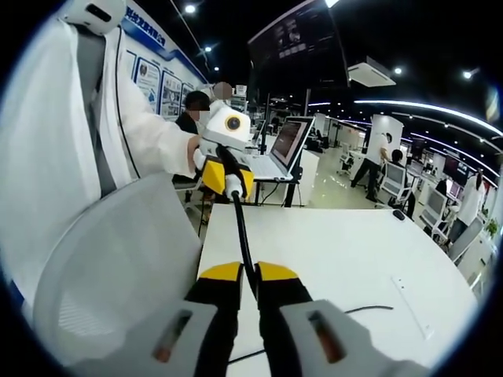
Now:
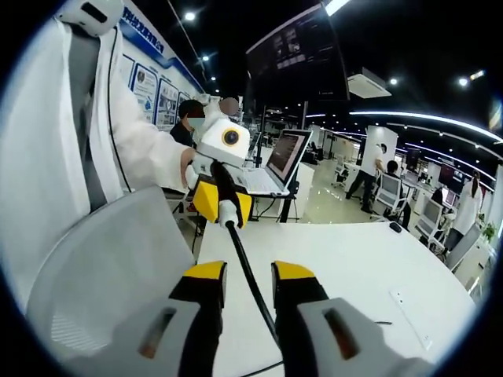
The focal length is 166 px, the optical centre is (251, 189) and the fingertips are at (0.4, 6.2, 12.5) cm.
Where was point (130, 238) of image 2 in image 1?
[139, 222]
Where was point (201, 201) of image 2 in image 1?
[209, 176]
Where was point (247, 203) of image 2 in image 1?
[251, 179]
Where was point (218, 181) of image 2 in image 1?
[223, 160]
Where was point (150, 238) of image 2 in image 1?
[158, 222]
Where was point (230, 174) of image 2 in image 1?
[234, 156]
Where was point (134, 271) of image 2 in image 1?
[143, 255]
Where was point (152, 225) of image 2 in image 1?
[160, 210]
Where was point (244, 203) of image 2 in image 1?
[248, 178]
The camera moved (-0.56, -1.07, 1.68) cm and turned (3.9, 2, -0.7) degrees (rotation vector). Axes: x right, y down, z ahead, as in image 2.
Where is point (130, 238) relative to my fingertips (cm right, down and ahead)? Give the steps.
Same point in image 1: (139, 222)
Lens distortion: too large to triangulate
Depth by eye: about 22.5 cm
Right of the camera: about -21.1 cm
Down from the camera: about 8.6 cm
From the fingertips = (right, down, depth) - fingertips = (-21.1, 8.6, 22.5) - (0.4, 6.2, 12.5) = (-21.5, 2.4, 10.0) cm
Between the fingers? no
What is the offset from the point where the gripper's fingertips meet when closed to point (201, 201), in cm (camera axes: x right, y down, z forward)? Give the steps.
Same point in image 1: (209, 176)
Lens distortion: too large to triangulate
Depth by eye: about 16.7 cm
Right of the camera: about -5.2 cm
Down from the camera: about 1.2 cm
From the fingertips = (right, down, depth) - fingertips = (-5.2, 1.2, 16.7) - (0.4, 6.2, 12.5) = (-5.6, -5.0, 4.2) cm
Between the fingers? no
